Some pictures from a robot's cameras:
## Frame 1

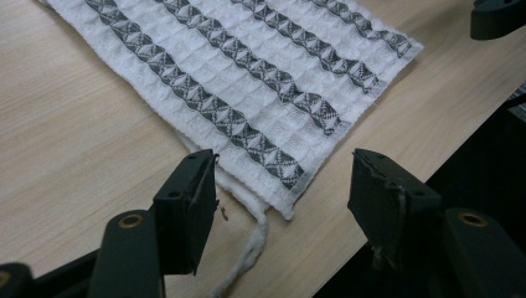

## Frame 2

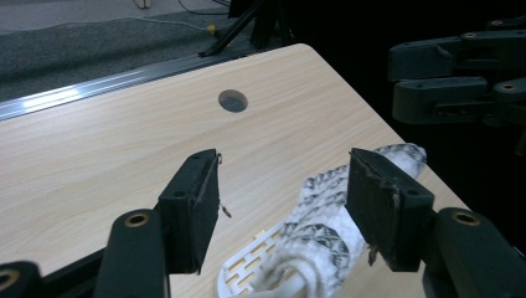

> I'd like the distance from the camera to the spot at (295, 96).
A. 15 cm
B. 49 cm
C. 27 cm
B. 49 cm
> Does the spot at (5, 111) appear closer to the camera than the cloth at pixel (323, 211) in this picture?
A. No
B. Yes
A. No
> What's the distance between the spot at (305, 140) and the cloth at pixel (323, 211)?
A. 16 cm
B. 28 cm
B. 28 cm
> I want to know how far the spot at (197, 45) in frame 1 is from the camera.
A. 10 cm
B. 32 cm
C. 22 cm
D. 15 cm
D. 15 cm
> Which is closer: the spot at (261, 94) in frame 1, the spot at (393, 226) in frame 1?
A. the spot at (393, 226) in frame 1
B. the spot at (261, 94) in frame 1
A. the spot at (393, 226) in frame 1
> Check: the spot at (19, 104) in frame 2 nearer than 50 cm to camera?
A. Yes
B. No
B. No
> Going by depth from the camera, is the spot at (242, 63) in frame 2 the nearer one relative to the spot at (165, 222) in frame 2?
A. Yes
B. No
B. No
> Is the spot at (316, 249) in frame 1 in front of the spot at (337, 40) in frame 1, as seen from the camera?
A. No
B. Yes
B. Yes
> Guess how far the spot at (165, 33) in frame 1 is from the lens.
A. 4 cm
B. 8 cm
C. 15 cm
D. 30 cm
C. 15 cm
